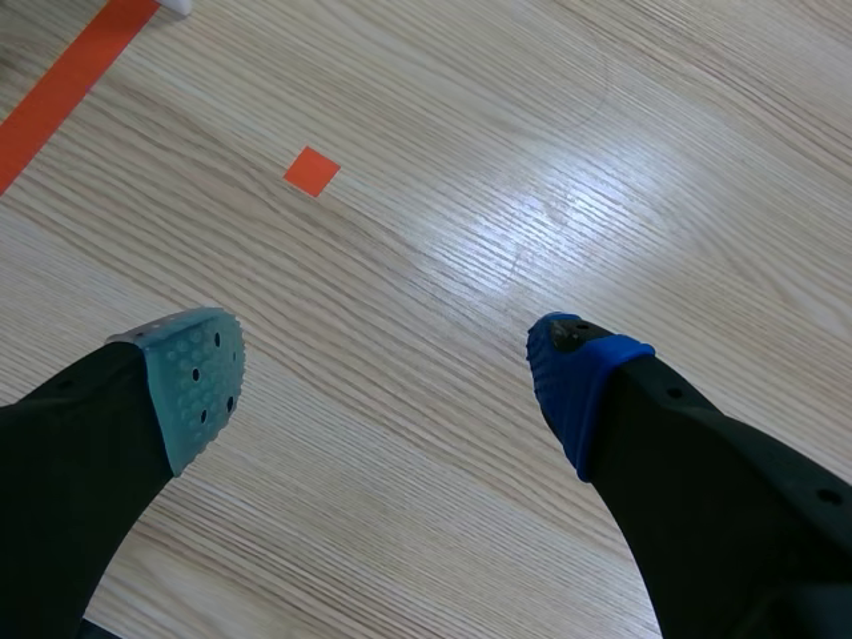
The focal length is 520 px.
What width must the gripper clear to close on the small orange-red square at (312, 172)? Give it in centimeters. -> 1.9
